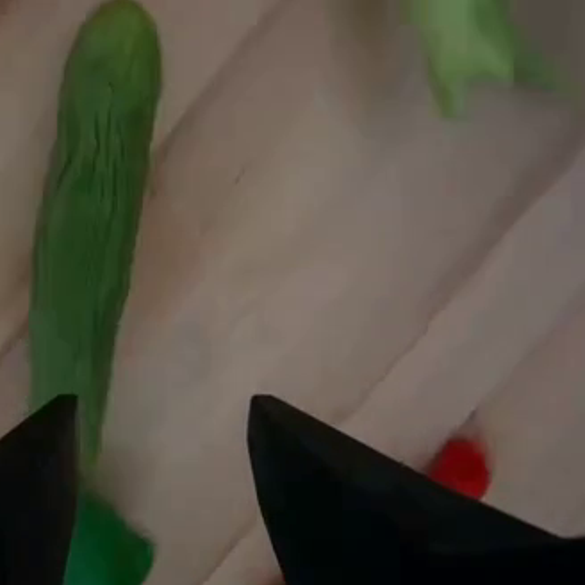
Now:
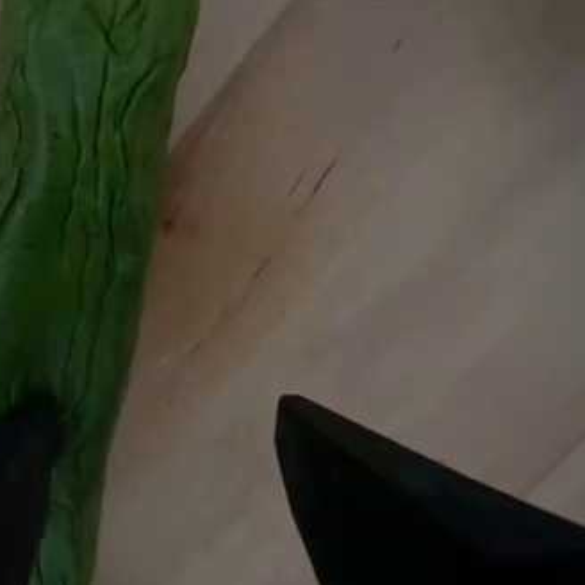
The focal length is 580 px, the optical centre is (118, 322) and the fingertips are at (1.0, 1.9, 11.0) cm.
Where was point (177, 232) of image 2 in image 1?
[158, 198]
